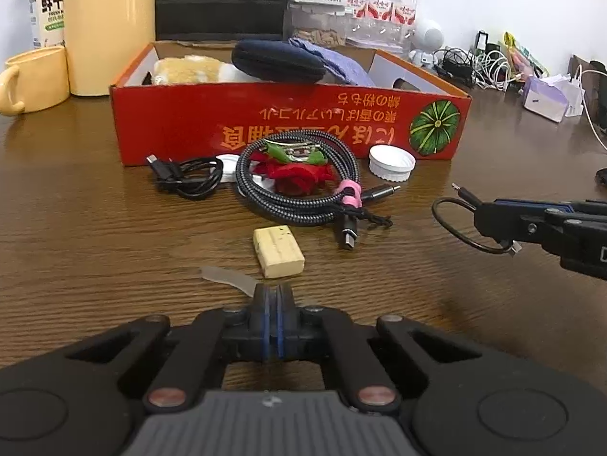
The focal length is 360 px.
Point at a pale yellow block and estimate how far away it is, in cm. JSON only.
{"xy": [279, 255], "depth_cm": 19.3}
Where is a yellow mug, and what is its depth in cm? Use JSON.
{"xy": [32, 82], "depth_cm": 38.2}
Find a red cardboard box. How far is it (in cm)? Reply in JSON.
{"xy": [412, 110], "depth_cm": 29.8}
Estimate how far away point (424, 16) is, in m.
0.73
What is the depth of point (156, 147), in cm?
27.8
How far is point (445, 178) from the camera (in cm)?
30.7
